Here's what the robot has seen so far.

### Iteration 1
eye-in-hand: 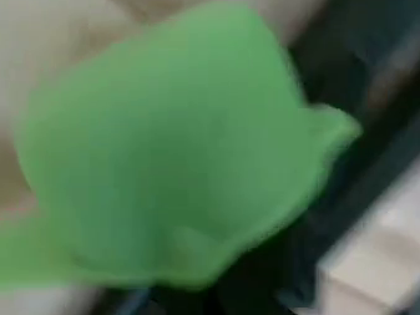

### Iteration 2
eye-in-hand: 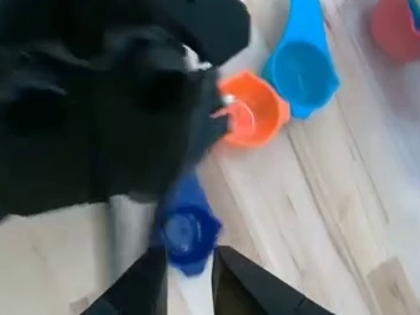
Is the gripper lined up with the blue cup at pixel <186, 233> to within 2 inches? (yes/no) No
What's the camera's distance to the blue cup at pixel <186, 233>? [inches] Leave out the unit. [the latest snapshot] 13.1
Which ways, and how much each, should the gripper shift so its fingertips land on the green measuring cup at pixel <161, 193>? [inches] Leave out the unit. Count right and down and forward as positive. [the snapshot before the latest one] -0.3, -0.9, -0.3
